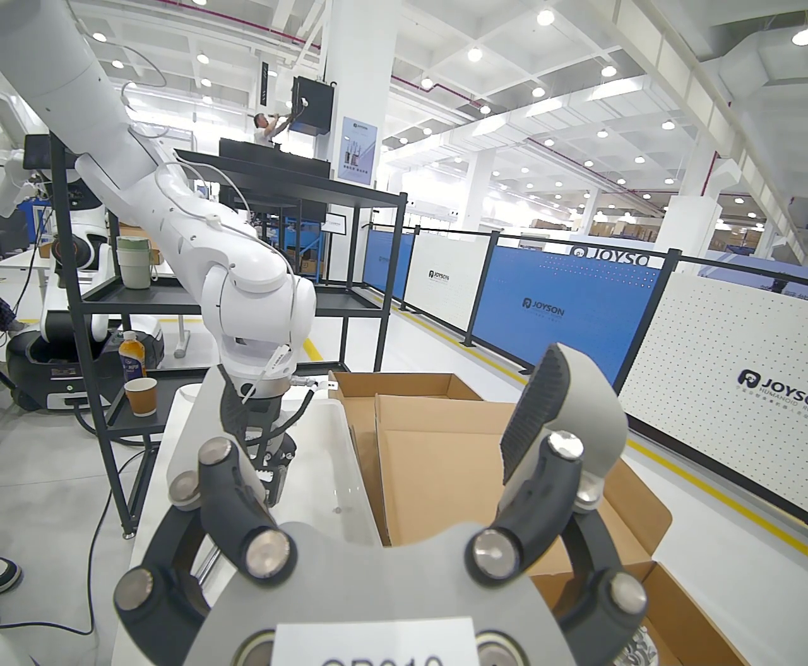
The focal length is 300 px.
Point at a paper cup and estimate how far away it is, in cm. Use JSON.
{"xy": [141, 391], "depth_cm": 81.5}
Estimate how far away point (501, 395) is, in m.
1.95
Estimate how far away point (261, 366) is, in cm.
34.2
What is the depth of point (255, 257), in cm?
30.8
